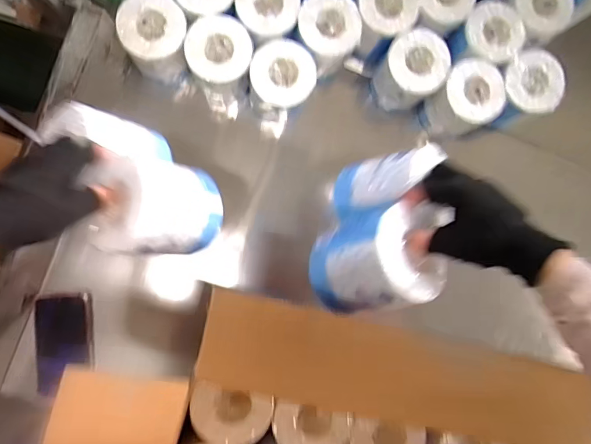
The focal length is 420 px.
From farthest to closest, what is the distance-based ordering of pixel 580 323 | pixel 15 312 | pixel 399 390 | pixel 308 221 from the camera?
pixel 308 221, pixel 15 312, pixel 399 390, pixel 580 323

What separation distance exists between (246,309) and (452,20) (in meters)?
0.535

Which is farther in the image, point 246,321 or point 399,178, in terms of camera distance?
point 246,321

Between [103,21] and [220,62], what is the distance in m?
0.158

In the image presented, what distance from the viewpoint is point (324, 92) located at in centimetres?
81.9

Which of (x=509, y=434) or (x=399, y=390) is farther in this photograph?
(x=399, y=390)

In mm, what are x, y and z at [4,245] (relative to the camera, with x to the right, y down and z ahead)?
(-231, 18, 332)

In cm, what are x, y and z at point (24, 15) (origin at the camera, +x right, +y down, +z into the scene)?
(-40.0, -30.4, 61.6)

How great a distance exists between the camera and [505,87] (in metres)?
0.640

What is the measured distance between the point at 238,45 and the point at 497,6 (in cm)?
39.9

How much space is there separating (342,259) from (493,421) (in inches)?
9.78

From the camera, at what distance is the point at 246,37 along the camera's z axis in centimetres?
60.5

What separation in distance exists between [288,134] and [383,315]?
1.516 feet

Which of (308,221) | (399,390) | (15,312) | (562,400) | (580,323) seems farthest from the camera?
(308,221)

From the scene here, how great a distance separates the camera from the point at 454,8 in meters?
0.637

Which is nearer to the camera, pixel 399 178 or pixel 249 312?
pixel 399 178

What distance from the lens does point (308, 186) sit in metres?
0.900

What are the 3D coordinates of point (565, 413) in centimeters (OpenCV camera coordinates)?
(24.6, 17.5, 38.1)

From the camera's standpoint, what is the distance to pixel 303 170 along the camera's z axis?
885 millimetres

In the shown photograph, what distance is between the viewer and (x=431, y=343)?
1.612ft

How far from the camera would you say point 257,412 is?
0.491 metres

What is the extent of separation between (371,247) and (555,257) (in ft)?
0.481

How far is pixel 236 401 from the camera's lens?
488 millimetres
